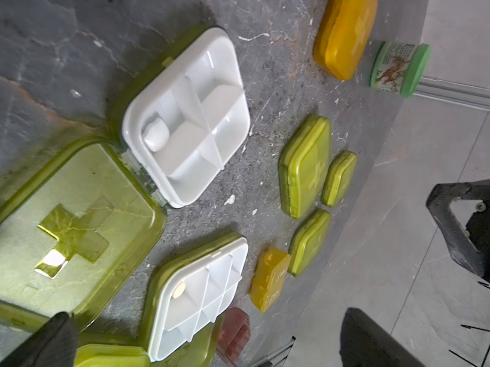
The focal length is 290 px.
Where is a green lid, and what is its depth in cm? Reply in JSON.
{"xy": [310, 236], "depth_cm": 38.1}
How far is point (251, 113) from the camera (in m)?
0.197
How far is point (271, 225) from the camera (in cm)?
30.7
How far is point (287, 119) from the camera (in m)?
0.246
